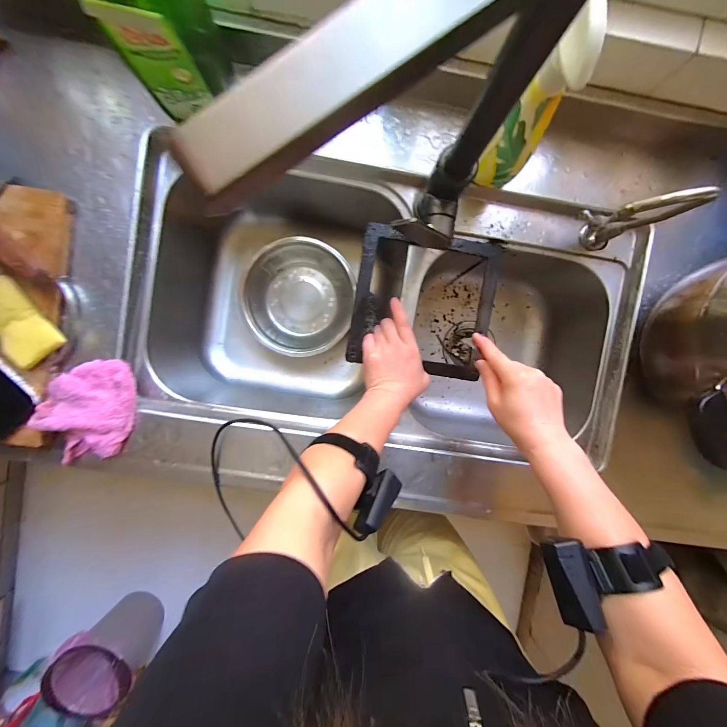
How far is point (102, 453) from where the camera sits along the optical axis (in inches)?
16.81

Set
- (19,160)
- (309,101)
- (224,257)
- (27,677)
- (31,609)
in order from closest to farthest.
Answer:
(309,101)
(19,160)
(224,257)
(27,677)
(31,609)

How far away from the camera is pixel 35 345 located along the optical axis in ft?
1.304

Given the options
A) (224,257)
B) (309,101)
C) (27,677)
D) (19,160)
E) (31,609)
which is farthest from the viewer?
(31,609)

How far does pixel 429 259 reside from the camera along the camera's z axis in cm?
47.7

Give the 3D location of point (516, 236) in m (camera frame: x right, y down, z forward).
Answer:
(0.228, -0.189, 0.471)

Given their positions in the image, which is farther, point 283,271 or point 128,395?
point 283,271

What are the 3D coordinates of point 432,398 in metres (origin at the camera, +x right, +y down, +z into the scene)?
(0.140, 0.072, 0.641)

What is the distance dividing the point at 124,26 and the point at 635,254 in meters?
0.656

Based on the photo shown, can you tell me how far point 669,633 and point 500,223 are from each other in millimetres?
475

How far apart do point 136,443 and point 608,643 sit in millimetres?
578

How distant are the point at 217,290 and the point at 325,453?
1.444 feet

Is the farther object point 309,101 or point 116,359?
point 116,359

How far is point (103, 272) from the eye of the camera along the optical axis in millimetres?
429

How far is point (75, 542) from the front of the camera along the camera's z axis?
1.342 m

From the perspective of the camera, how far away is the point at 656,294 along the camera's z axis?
1.496 ft

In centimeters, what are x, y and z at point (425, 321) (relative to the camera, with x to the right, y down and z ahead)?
(12.5, -8.4, 63.8)

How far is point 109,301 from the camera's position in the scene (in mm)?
432

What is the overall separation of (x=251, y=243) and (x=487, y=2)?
544 millimetres

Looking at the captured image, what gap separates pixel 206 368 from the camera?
576 millimetres

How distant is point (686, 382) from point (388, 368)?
0.349 metres

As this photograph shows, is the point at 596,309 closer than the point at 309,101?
No

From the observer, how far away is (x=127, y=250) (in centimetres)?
42.2
